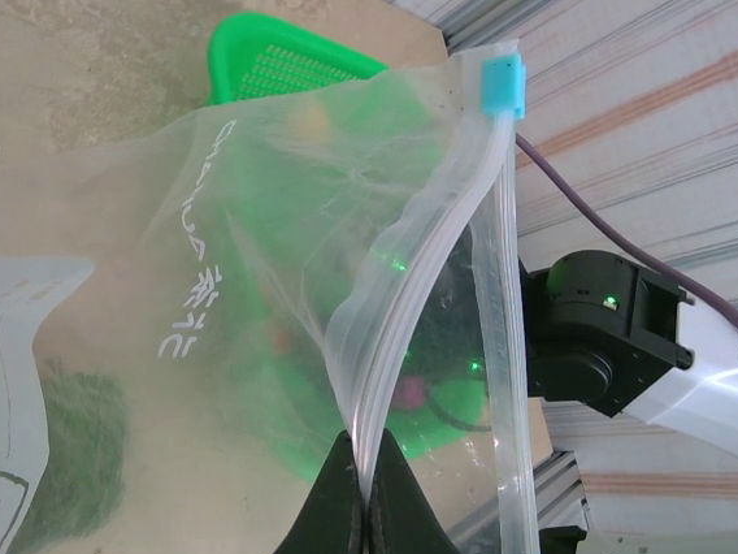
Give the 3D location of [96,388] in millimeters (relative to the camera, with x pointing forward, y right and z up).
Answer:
(336, -184, -75)

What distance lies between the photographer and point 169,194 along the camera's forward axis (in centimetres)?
39.9

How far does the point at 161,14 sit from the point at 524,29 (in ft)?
1.967

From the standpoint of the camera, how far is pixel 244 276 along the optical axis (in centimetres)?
35.2

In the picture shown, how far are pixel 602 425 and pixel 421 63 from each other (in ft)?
2.040

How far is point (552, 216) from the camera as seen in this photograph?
81.4 cm

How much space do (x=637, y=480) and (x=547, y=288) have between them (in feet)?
1.996

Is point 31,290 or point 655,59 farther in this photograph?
point 655,59

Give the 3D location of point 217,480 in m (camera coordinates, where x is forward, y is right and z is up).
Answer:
(0.359, -0.109, -0.146)

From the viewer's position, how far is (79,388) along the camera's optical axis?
0.329 metres

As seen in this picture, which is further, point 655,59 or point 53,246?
point 655,59

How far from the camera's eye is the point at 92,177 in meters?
0.376

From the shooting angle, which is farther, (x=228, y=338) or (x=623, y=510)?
(x=623, y=510)

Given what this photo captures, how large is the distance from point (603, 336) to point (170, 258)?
29.6 cm

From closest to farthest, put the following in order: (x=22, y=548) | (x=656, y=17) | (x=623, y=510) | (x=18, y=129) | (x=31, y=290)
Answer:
(x=22, y=548)
(x=31, y=290)
(x=18, y=129)
(x=656, y=17)
(x=623, y=510)

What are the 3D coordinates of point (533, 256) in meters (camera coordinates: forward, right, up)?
(0.839, 0.270, 0.033)

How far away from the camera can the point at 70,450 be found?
0.316 m

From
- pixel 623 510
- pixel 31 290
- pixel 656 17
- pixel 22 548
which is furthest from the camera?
pixel 623 510

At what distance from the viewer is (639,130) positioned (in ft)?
2.376

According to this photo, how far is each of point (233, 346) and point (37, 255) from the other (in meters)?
0.146

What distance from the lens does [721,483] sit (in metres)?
0.678

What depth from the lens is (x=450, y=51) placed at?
0.892m

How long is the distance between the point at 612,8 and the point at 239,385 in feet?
2.455
